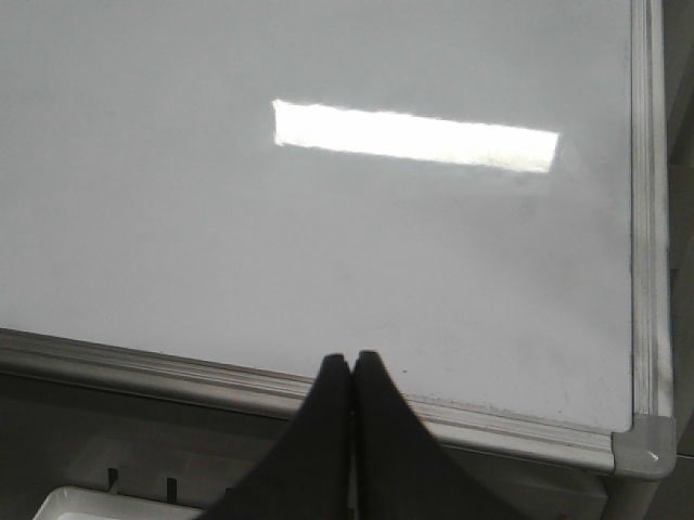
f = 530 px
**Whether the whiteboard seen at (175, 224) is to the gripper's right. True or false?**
false

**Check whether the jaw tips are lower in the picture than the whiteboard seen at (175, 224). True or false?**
true

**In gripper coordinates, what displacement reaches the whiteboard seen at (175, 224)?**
left by 9.8 cm, then down by 2.2 cm, then forward by 19.0 cm

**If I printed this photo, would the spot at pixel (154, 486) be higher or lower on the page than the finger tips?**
lower

